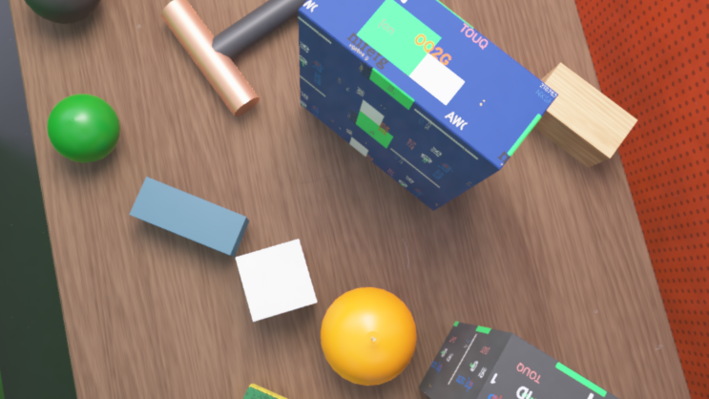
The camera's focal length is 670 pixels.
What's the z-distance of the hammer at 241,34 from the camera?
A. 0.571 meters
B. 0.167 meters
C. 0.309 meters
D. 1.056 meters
A. 0.571 meters
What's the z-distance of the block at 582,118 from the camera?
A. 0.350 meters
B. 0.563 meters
B. 0.563 meters
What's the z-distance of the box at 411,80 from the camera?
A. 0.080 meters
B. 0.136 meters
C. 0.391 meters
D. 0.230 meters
C. 0.391 meters
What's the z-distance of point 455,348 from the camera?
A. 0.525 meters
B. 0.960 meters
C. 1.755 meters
A. 0.525 meters
